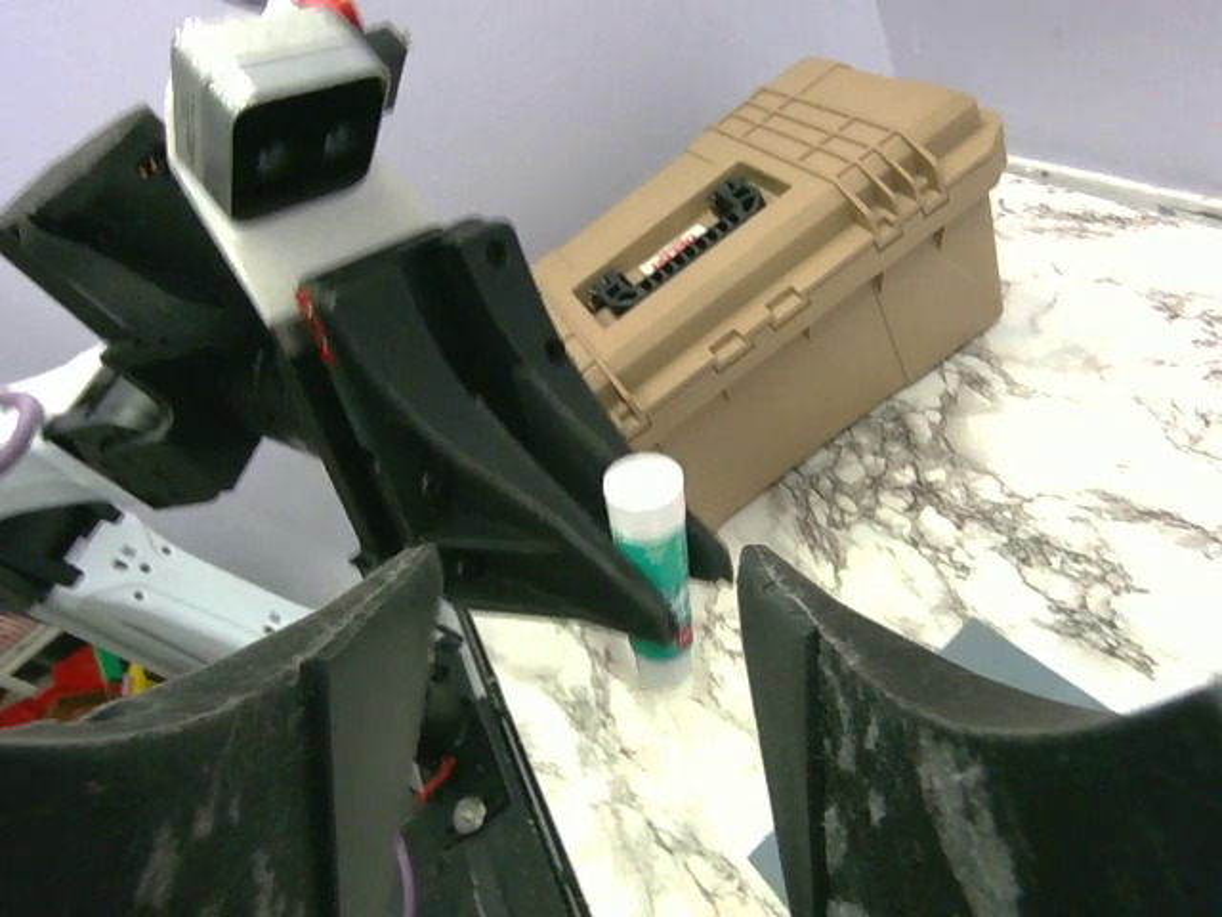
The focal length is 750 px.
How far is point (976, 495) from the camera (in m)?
0.560
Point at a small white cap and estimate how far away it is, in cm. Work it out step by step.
Position in the image: (642, 482)
Edges: (644, 453), (644, 539)
Span in pixels = 539 - 453 = 86 px
Real span ≈ 2.3 cm
Depth = focal length * real span / span in pixels = 750 * 2.3 / 86 = 20.1 cm
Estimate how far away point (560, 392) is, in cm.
21.2
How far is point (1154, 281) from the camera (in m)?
0.596
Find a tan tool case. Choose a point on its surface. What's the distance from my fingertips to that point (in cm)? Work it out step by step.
Where the fingertips would meet: at (587, 562), depth ≈ 14.9 cm
Tan tool case: at (804, 262), depth ≈ 52.1 cm
Forward = object depth - fingertip depth = 52.1 - 14.9 = 37.2 cm
Right of the fingertips ≈ 13.7 cm
Down from the fingertips ≈ -16.0 cm
Distance = sqrt(forward^2 + right^2 + down^2) = sqrt(37.2^2 + 13.7^2 + (-16.0)^2) = 42.7 cm
